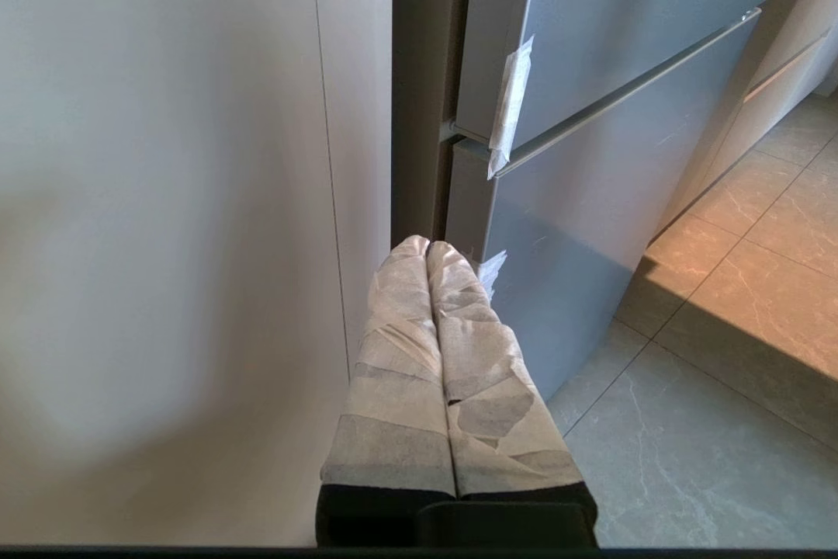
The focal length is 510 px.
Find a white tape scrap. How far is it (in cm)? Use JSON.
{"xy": [517, 63], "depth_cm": 36.2}
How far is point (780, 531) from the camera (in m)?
0.971
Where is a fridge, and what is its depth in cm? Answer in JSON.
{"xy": [569, 98], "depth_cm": 45.7}
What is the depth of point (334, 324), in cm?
52.3
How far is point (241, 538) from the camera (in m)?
0.641
